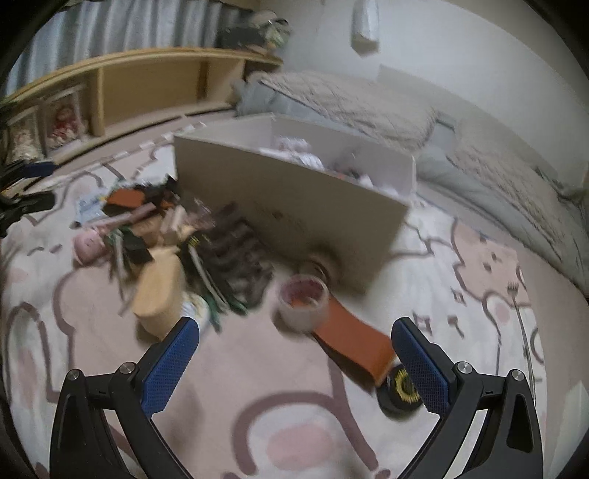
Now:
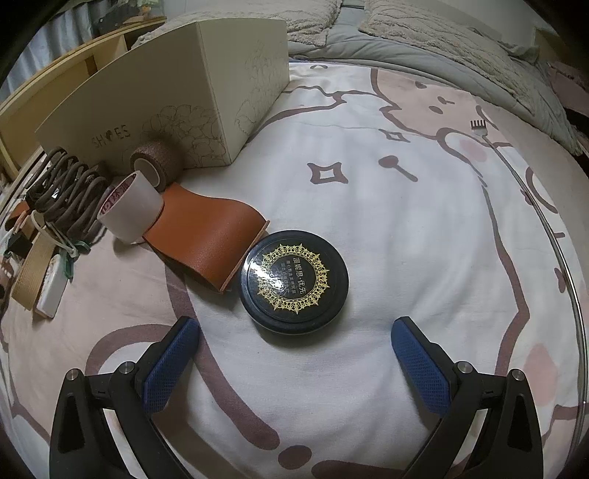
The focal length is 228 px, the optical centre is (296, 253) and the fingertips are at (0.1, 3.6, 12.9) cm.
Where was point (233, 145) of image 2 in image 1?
[372, 280]
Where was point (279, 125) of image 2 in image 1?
[395, 268]
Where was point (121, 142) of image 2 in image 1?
[287, 228]
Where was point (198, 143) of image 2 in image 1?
[354, 271]
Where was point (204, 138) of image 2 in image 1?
[362, 272]
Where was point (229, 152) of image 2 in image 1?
[370, 286]
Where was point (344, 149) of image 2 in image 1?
[431, 305]
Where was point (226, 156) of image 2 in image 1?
[368, 288]
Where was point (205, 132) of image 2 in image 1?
[366, 269]
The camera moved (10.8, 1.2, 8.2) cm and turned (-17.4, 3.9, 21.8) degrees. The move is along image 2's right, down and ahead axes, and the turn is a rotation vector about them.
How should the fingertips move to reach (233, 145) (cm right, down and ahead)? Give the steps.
Match in image 1: (372, 280)
Lens distortion: too large to triangulate
Estimated depth ≈ 15.6 cm
Right of the camera ≈ -4.9 cm
Down from the camera ≈ -8.3 cm
Offset = (right, down, depth) - fingertips = (-4.9, -8.3, 15.6) - (0.1, 3.6, 12.9) = (-5.0, -11.9, 2.7) cm
Between the fingers? no
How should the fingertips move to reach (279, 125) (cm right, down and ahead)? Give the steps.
Match in image 1: (395, 268)
Lens distortion: too large to triangulate
Estimated depth ≈ 19.3 cm
Right of the camera ≈ -1.6 cm
Down from the camera ≈ -12.2 cm
Offset = (right, down, depth) - fingertips = (-1.6, -12.2, 19.3) - (0.1, 3.6, 12.9) = (-1.7, -15.8, 6.4) cm
Between the fingers? no
